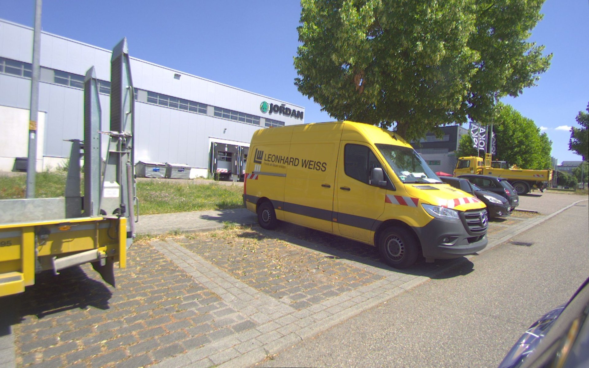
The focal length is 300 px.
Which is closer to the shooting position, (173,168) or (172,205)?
(172,205)

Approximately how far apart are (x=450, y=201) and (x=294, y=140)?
3.62 meters

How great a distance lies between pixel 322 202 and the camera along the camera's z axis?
20.9 feet

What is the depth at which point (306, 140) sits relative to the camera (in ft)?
22.6

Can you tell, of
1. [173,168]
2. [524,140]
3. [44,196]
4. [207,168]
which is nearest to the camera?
[44,196]

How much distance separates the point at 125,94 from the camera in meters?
3.42

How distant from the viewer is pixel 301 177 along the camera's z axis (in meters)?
6.92

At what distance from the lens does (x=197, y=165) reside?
34372mm

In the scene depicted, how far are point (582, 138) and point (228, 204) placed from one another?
37.5 metres

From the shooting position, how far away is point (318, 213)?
21.3ft

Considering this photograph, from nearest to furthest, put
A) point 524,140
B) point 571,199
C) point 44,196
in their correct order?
1. point 44,196
2. point 571,199
3. point 524,140

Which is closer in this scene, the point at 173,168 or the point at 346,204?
the point at 346,204

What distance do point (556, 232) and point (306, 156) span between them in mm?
7577

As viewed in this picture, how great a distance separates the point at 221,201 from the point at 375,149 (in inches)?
266

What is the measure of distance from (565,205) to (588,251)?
12.4 metres

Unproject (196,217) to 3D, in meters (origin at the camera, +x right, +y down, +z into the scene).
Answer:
(-2.52, 0.96, 8.21)

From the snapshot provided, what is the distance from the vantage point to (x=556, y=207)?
14647mm

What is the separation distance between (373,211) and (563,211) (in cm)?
1347

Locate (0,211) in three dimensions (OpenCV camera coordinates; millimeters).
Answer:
(-3970, 410, 4161)

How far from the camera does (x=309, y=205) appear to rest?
21.8ft

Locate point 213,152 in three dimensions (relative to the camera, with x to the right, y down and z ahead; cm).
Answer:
(-884, -309, 3498)

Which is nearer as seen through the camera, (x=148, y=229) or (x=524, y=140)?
(x=148, y=229)

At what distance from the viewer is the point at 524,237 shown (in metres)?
7.83
